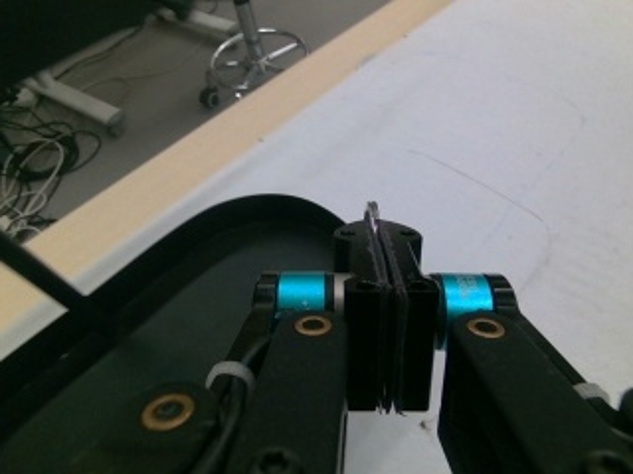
distance camera pixel (119, 230)
35.7 centimeters

Which has more distance from the camera: pixel (582, 192) or pixel (141, 186)?
pixel (141, 186)

Is pixel (184, 326) more than 60 centimeters from where the picture was taken?
no

So how far away from us is pixel (386, 170) in this picture?
34.2 centimeters

